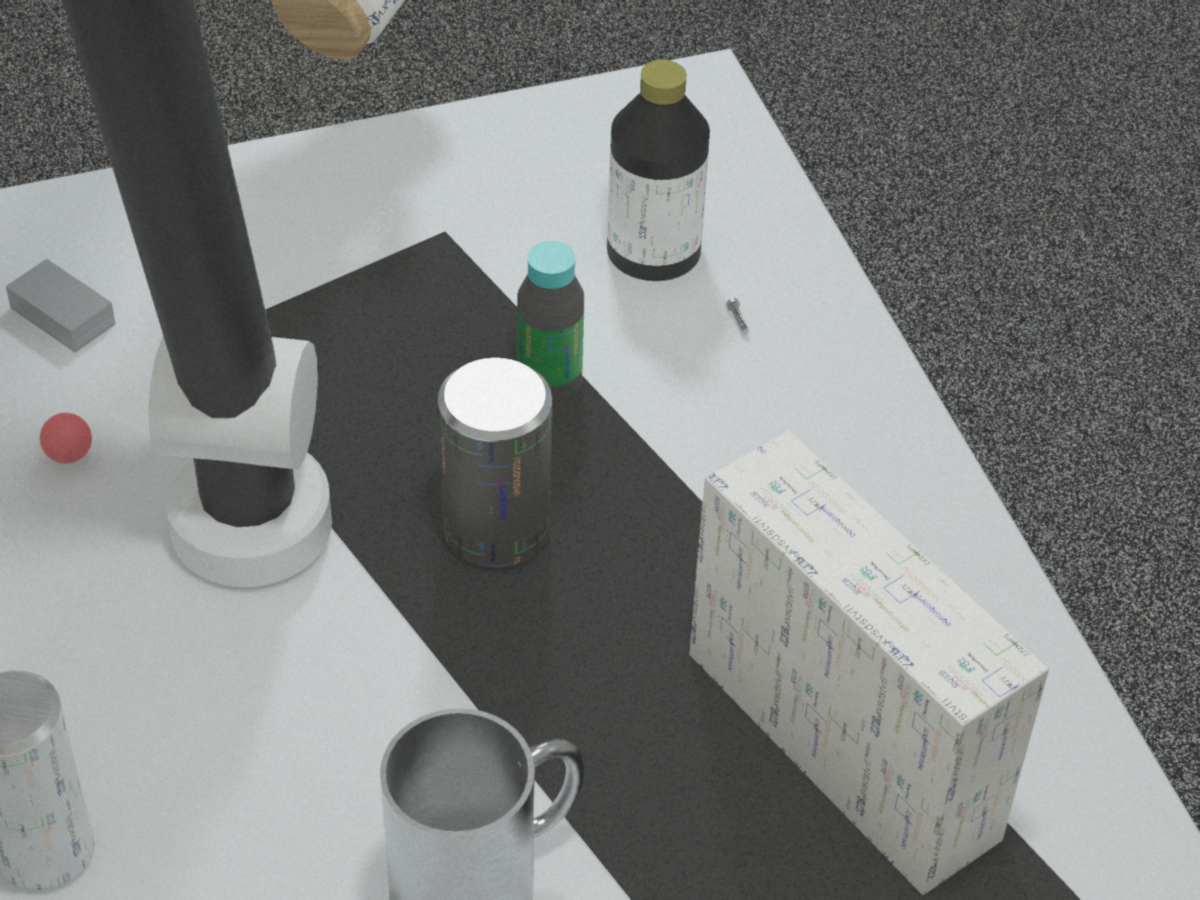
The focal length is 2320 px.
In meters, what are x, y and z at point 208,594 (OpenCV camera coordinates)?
(-0.235, 0.087, 1.397)

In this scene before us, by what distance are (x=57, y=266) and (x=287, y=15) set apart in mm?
231

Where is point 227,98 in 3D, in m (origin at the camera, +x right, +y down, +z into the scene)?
(-0.461, -0.435, 2.874)

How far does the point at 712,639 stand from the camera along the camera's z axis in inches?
52.67

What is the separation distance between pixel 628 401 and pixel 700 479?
81mm

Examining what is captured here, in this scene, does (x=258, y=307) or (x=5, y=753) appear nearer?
(x=5, y=753)

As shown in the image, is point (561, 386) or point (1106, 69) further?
point (1106, 69)

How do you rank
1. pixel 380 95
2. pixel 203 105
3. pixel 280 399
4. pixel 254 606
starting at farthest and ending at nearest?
pixel 380 95 → pixel 254 606 → pixel 280 399 → pixel 203 105

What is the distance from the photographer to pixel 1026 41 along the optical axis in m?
2.991

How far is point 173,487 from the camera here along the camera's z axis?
140.6 cm

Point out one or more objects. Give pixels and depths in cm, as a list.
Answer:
- bottle (657, 178): 152.4 cm
- can (495, 462): 133.9 cm

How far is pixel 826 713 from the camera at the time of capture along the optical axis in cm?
126.3

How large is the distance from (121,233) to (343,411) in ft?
0.776

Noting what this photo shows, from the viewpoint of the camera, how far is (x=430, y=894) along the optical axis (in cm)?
119.5

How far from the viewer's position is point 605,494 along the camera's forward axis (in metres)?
1.457

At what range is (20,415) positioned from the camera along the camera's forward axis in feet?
4.898

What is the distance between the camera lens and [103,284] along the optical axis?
157.7 centimetres

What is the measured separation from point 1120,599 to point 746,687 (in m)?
1.130
